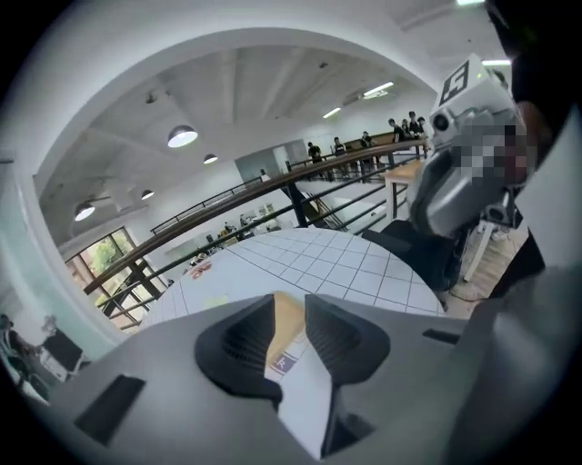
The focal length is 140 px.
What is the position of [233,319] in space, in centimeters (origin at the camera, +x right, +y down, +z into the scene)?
(-3.3, 5.2, 7.0)

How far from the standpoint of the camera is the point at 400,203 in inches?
58.18

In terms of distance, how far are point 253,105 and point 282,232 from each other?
559.0cm

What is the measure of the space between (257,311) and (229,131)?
6551 millimetres

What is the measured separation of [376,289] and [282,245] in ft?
1.255

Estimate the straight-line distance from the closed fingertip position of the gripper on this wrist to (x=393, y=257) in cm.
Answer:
35.2

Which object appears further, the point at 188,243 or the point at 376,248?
the point at 188,243

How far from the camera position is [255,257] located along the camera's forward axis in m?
0.552

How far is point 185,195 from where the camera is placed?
5.067 meters

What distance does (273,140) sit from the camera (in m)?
5.437

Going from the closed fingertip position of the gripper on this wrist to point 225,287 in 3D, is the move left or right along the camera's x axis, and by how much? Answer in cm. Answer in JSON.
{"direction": "left", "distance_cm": 23.2}

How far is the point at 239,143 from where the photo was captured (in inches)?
199.09

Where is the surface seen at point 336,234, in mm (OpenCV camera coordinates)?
(181, 14, 510)

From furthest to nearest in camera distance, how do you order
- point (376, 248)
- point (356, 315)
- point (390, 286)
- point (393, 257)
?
1. point (376, 248)
2. point (393, 257)
3. point (390, 286)
4. point (356, 315)

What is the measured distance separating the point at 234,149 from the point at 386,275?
6545mm

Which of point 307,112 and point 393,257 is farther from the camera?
point 307,112

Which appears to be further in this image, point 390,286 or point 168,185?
point 168,185

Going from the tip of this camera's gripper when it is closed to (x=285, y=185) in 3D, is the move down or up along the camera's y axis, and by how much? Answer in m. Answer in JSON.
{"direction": "up", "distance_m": 0.364}

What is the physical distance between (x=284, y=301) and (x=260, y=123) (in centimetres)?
669.4

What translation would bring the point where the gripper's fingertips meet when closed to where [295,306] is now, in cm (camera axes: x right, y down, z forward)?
(0.5, 12.8, 19.4)

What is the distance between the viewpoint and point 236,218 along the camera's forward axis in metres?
5.727

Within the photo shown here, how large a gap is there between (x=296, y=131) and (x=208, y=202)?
514.3 cm

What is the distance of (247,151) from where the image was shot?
535.3 cm

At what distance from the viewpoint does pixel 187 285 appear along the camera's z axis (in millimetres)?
506

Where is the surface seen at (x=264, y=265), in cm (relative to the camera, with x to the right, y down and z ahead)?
(-9.3, 12.6, 48.5)

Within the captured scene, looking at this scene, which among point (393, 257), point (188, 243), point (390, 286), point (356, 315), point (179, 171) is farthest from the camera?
point (188, 243)

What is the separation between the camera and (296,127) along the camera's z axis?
5.339m
